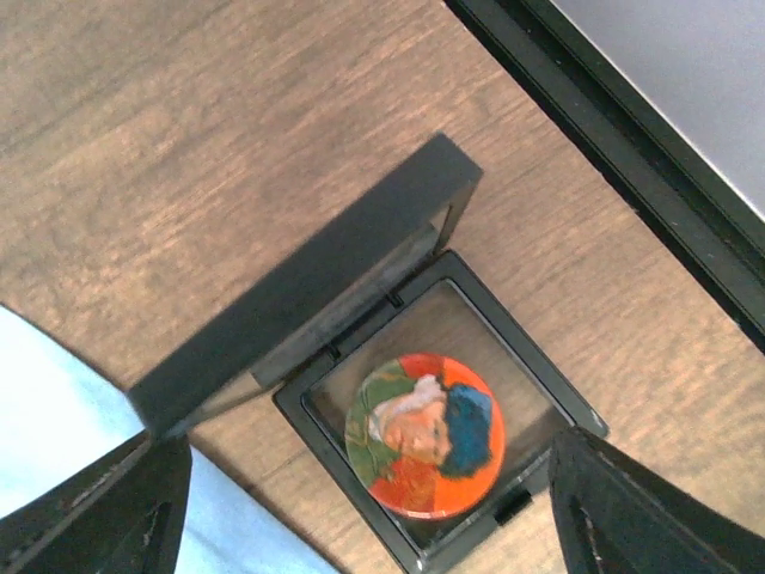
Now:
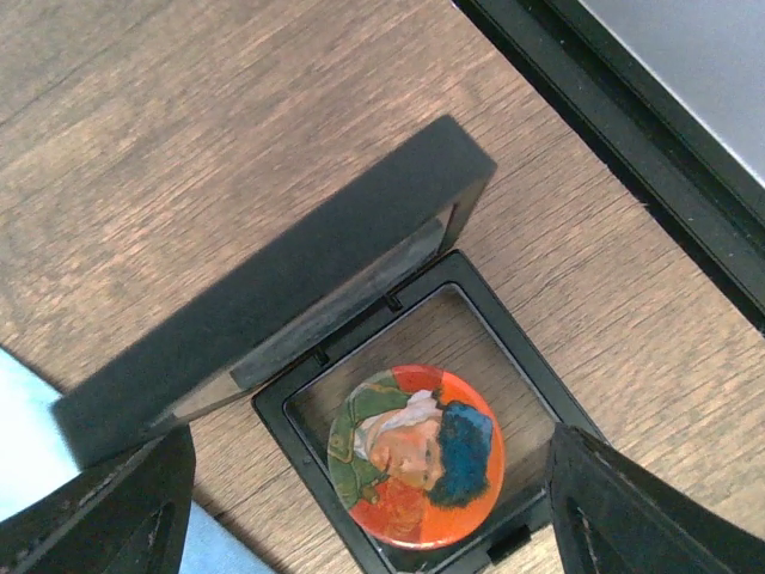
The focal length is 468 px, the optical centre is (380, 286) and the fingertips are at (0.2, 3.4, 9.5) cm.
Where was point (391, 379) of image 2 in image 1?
[398, 368]
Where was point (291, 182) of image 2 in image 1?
[316, 184]
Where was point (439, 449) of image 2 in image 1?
[445, 427]
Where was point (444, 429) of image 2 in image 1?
[449, 409]
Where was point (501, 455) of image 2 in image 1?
[501, 428]
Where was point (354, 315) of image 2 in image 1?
[362, 312]
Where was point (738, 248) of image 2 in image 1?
[716, 249]
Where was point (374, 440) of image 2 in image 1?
[386, 424]
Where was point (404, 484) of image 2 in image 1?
[416, 461]
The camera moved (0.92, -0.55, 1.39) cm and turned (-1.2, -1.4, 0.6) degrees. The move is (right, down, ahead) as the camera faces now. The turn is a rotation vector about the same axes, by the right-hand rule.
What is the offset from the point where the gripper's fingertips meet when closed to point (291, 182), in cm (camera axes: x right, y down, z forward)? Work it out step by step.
Same point in image 1: (316, 184)
Lens distortion: small
Corrected for the turn = (316, 184) rotated by (1.2, 1.4, -0.6) degrees = (326, 175)
Shift in x = 326 − 291 = 35 px
Pixels from centre = 326 − 380 = -54 px
Depth = (focal length × move right − pixels from centre × move ahead) / shift = (468 × 0.92 − (-54) × 1.39) / 35 = (430.56 − (-75.06)) / 35 = 505.62 / 35 = 14.4 cm
Right of the camera = (x − centre x) × depth / focal length = (291 − 380) × 14.4 / 468 = -2.7 cm
Down from the camera = (y − centre y) × depth / focal length = (182 − 286) × 14.4 / 468 = -3.2 cm
From the fingertips = (right, down, depth) − fingertips = (-2.7, -3.2, 14.4) − (0.2, 3.4, 9.5) = (-2.9, -6.6, 4.9) cm
Would the fingertips close on that exact spot? no
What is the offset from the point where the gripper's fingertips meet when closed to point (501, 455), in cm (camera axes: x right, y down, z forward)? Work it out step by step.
Same point in image 1: (501, 428)
Lens distortion: small
Corrected for the turn = (501, 428) rotated by (1.2, 1.4, -0.6) degrees = (514, 417)
Shift in y = 417 − 455 = -38 px
Pixels from centre = 417 − 286 = 131 px
Depth = (focal length × move down − pixels from centre × move ahead) / shift = (468 × (-0.55) − 131 × 1.39) / (-38) = (-257.4 − 182.09) / (-38) = -439.49 / (-38) = 11.6 cm
Right of the camera = (x − centre x) × depth / focal length = (501 − 380) × 11.6 / 468 = 3.0 cm
Down from the camera = (y − centre y) × depth / focal length = (455 − 286) × 11.6 / 468 = 4.2 cm
From the fingertips = (right, down, depth) − fingertips = (3.0, 4.2, 11.6) − (0.2, 3.4, 9.5) = (2.8, 0.8, 2.1) cm
Would the fingertips close on that exact spot? no
